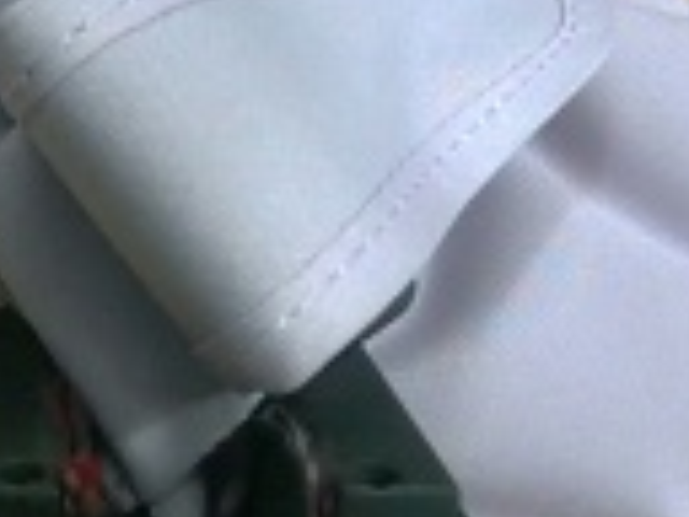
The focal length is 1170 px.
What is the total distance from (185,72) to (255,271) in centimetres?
1.6

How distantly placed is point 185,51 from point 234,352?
0.074 ft

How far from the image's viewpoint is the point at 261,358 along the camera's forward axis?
83mm

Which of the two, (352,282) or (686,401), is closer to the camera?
(352,282)

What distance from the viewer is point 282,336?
8.3 cm

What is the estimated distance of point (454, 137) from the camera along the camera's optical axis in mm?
97

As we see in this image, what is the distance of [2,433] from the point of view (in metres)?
0.081

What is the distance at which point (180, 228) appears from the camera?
0.082 metres

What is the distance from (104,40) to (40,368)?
0.027 metres

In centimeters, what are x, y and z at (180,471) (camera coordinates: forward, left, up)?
(9.0, 1.3, -1.7)

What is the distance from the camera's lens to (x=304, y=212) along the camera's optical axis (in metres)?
0.086

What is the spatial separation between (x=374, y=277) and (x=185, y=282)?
14mm

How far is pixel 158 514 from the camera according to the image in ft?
0.297

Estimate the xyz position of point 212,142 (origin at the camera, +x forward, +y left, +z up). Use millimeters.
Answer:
(84, 9, 8)

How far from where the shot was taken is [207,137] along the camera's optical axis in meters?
0.084

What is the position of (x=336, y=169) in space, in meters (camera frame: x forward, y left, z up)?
(0.089, 0.001, 0.006)

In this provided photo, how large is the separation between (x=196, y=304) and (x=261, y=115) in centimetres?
1.5

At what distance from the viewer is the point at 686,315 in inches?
5.29

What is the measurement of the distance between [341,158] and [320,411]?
0.062 feet
